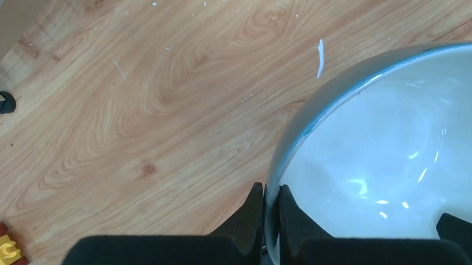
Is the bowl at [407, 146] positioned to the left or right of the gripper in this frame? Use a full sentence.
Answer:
To bring the tool in line with the bowl at [407, 146], nudge it right.
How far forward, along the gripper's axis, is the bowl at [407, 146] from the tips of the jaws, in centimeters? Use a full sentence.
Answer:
Along the gripper's pointing direction, the bowl at [407, 146] lies ahead of the fingertips by 3.6 cm.
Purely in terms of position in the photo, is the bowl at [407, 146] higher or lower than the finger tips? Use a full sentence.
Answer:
The bowl at [407, 146] is higher in the photo.
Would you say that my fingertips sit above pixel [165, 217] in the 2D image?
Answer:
Yes.
